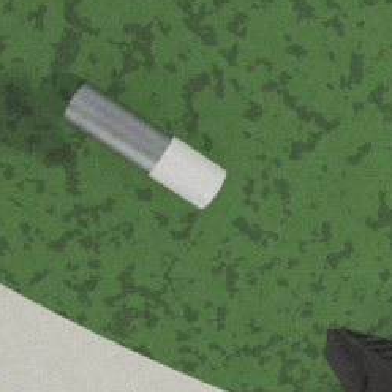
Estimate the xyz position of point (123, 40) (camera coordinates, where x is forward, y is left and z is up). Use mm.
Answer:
(174, 29, 63)

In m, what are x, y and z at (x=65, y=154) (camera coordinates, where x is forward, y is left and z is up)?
(0.184, 0.054, 0.017)

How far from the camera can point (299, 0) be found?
174 mm

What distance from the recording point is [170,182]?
0.17 metres

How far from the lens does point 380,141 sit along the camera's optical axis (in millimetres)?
190

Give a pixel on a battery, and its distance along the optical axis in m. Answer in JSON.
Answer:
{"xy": [144, 144], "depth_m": 0.167}

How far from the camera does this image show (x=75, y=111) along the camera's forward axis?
16.2 cm

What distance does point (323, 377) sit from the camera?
0.22 metres

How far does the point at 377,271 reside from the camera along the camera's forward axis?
20.5 centimetres

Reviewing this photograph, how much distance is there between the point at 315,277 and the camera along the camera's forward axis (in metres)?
0.20

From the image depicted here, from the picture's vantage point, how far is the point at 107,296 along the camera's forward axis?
0.20m
